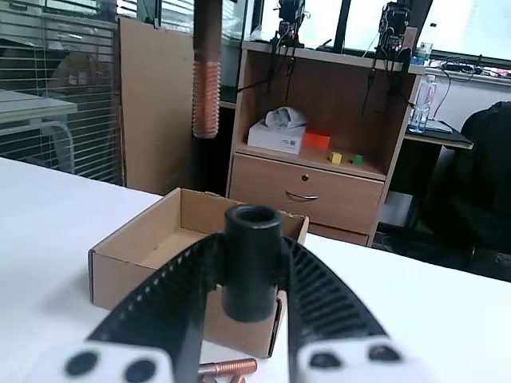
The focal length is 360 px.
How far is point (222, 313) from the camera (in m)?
0.28
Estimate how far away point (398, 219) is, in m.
2.01
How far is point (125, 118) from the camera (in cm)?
114.0
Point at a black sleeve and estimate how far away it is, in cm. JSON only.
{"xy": [251, 275], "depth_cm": 12.4}
